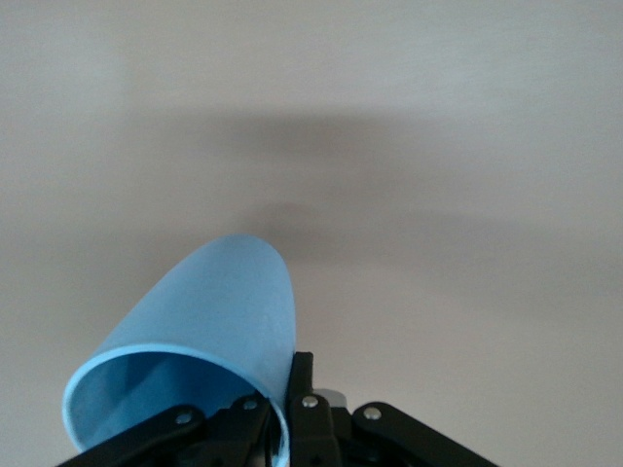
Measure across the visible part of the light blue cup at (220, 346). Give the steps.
True size ≈ 6.5 cm
Edges: (107, 338), (293, 352)
Size in pixels = sqrt((293 - 107)^2 + (352 - 338)^2) = 187 px
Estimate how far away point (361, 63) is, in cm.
28.1
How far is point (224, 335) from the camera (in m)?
0.120
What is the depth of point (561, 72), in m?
0.263
